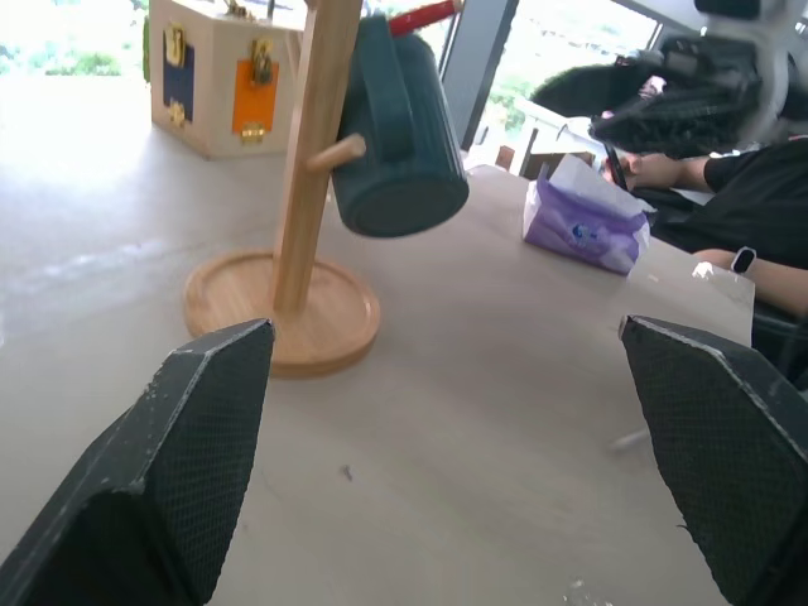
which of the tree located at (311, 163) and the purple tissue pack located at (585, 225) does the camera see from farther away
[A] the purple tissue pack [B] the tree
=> [A]
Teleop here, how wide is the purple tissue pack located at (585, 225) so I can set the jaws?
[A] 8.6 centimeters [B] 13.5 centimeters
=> [A]
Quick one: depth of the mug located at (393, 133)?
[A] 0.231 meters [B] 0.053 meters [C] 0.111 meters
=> [A]
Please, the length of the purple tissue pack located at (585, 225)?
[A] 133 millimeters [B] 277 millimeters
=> [A]
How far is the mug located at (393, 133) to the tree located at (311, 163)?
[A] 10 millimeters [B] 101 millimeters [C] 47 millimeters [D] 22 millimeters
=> [C]
